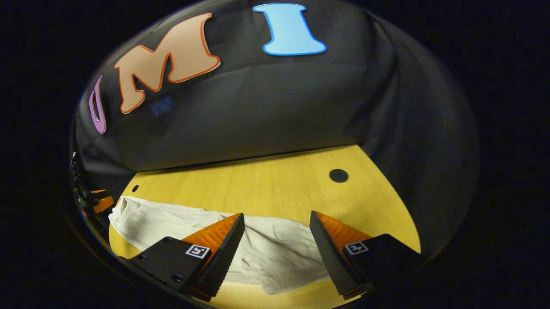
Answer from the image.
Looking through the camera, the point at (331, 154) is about 420 millimetres away.
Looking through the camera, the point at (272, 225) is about 251 millimetres away.
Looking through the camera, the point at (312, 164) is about 393 millimetres away.
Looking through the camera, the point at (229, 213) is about 283 millimetres away.
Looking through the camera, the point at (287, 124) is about 372 millimetres away.
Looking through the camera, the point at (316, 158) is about 414 millimetres away.
